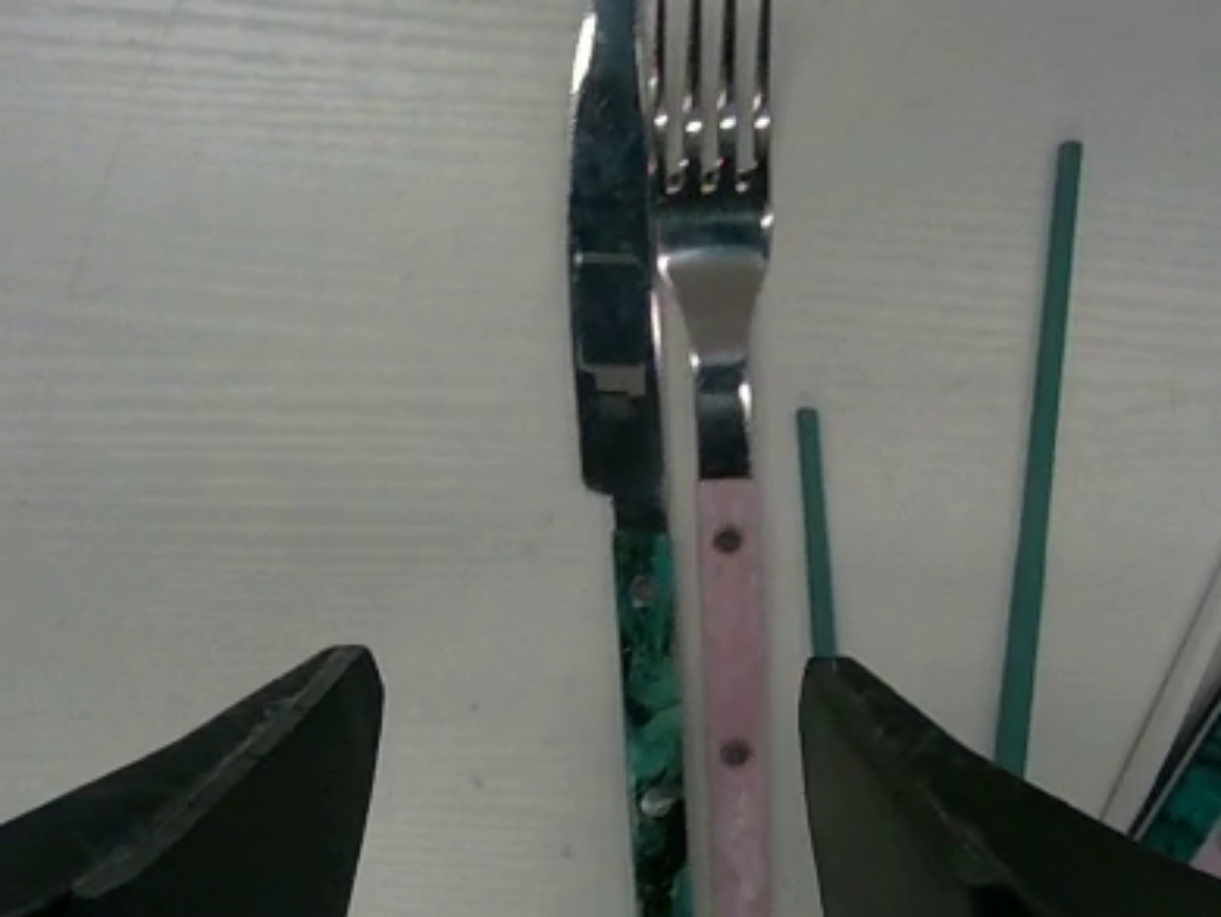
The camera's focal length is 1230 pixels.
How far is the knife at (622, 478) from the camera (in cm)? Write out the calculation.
Actual span ~ 1.7 cm
Endpoints: (583, 481), (664, 476)
Span in the image = sqrt((664 - 583)**2 + (481 - 476)**2) = 81 px
Distance = focal length * actual span / span in the image = 1230 * 1.7 / 81 = 25.8 cm
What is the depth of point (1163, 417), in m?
0.26
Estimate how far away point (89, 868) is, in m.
0.08
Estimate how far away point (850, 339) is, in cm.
25.3
